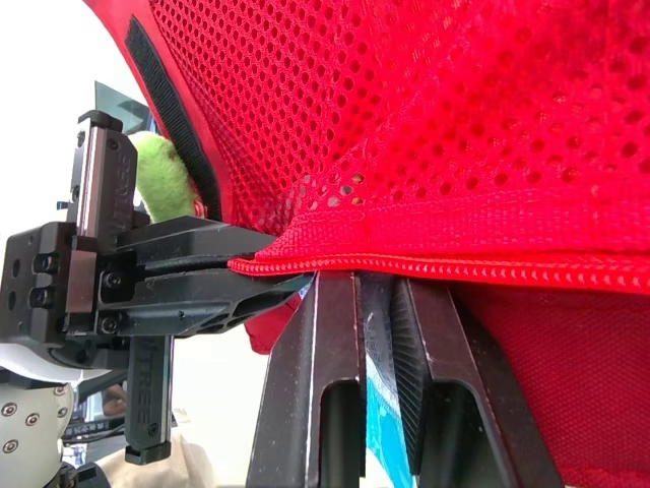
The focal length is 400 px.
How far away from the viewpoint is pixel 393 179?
90 millimetres

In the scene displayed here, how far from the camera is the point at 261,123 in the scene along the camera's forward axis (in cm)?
13.5

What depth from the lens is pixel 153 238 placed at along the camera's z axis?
0.12 meters

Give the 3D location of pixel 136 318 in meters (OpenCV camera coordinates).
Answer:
(-0.062, 0.025, 0.129)

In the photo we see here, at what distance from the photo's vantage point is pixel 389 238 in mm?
81

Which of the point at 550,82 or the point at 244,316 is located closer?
the point at 550,82

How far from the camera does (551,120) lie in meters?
0.07

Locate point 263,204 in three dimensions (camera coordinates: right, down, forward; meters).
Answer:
(-0.022, -0.014, 0.142)

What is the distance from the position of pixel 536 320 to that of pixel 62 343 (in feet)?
0.45

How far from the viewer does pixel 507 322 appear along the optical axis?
0.249ft

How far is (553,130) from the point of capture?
6.7cm

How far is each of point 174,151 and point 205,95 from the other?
0.105 feet

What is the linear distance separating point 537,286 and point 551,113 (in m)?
0.03

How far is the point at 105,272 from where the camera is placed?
12.9 centimetres

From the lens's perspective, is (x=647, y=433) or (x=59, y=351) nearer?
(x=647, y=433)

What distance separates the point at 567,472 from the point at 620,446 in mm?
11

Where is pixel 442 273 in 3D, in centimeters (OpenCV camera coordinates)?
(2.0, 0.5, 6.9)

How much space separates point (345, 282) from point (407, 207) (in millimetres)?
24

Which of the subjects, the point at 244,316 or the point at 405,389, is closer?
the point at 405,389

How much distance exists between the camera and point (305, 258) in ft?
0.29
